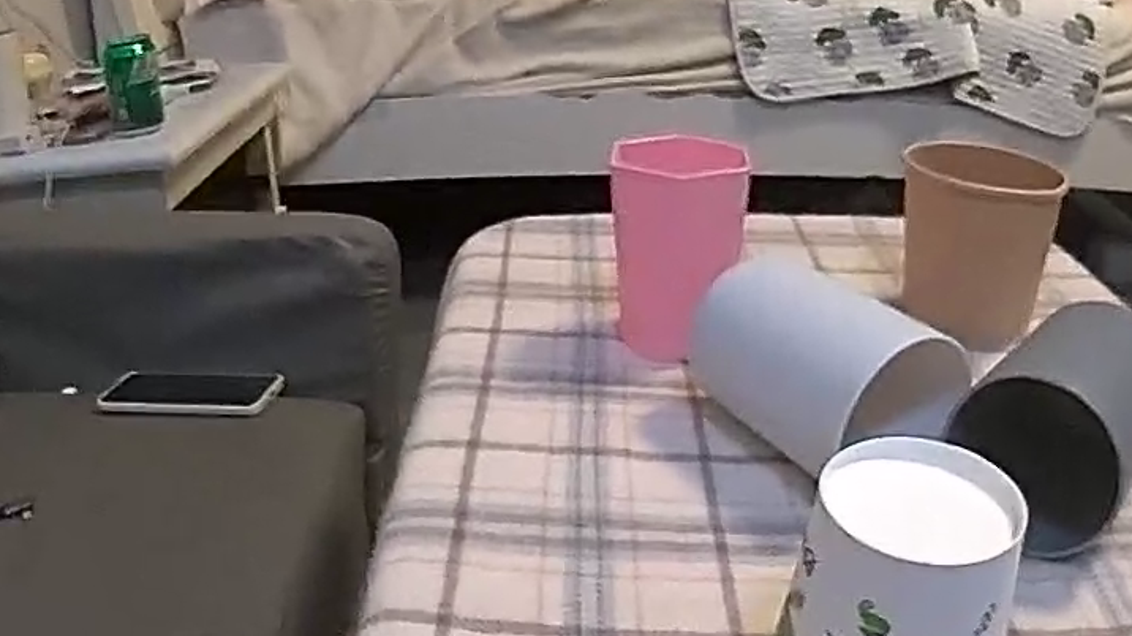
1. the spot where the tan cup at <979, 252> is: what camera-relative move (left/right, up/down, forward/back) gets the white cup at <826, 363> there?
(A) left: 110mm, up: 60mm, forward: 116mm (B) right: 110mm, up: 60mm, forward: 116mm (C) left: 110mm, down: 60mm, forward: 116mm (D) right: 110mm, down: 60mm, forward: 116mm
B
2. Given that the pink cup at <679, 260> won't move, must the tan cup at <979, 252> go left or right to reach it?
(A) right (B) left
B
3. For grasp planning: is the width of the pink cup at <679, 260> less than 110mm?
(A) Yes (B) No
A
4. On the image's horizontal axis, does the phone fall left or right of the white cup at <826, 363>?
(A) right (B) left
B
